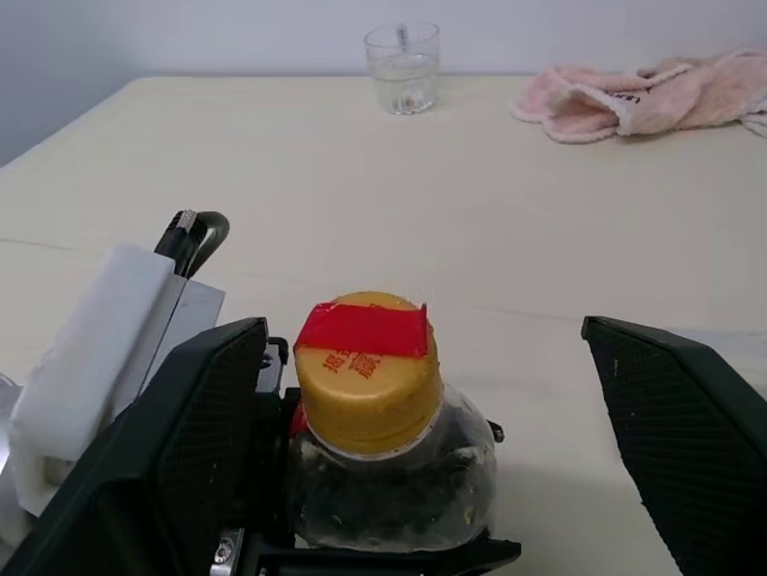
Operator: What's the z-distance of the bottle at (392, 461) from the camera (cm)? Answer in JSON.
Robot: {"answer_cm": 10.7}
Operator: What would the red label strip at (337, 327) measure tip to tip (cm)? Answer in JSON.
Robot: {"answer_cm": 2.8}
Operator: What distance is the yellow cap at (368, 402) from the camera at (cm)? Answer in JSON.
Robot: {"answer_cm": 9.2}
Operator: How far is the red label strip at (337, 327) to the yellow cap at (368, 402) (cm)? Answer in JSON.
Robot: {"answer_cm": 2.0}
